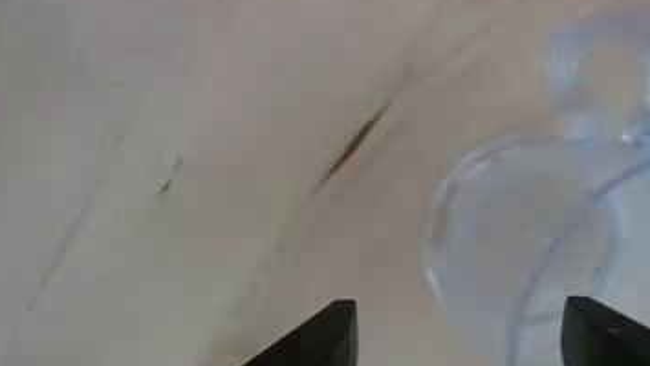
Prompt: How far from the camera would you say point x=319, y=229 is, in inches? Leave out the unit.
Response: 7.0

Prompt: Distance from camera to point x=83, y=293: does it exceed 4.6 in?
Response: yes

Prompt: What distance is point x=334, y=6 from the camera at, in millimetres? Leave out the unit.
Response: 167

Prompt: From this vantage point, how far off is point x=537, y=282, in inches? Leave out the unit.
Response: 7.2

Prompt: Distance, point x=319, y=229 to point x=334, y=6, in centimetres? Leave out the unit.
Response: 6.3

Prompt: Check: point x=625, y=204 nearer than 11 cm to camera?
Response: no

